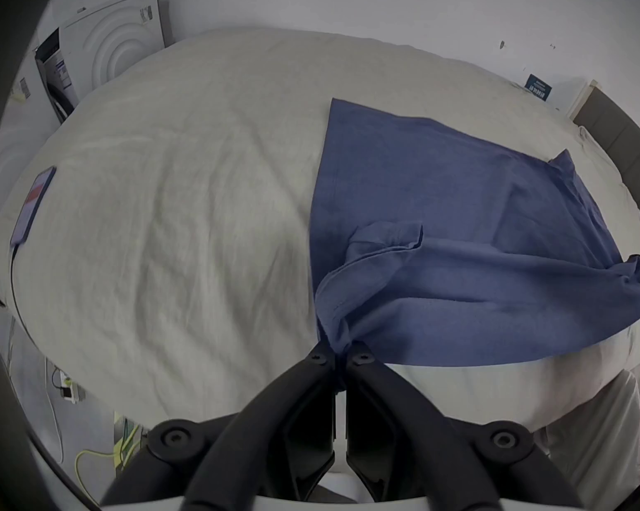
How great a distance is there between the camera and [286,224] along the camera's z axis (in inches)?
8.20

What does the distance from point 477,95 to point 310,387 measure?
71.5cm

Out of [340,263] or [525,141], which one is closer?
[340,263]

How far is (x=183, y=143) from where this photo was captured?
25.2 cm

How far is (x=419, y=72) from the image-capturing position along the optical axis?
17.54 inches

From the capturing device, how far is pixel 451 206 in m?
0.230

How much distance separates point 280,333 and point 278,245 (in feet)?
0.240

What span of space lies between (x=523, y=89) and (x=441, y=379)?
133.5 cm

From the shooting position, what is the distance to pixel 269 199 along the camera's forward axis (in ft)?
0.719

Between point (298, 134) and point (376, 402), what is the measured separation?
287mm

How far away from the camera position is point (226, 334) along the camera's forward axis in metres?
0.163

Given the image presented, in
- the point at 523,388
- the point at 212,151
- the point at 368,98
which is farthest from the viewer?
the point at 368,98

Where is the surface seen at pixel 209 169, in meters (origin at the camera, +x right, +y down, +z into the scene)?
(-0.124, -0.093, 0.233)

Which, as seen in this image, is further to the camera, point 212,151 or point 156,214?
point 212,151

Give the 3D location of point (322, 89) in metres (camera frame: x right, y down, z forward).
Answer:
(-0.002, -0.280, 0.330)

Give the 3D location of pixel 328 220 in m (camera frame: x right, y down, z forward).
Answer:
(0.008, -0.032, 0.212)

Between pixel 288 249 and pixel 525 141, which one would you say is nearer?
pixel 288 249

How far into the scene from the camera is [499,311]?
0.178 m

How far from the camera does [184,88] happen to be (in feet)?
1.073

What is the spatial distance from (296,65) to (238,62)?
0.136 meters

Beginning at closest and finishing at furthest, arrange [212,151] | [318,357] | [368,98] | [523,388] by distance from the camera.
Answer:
[318,357]
[523,388]
[212,151]
[368,98]

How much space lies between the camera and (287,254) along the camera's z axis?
0.195m

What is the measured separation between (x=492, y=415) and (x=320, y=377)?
20.0cm
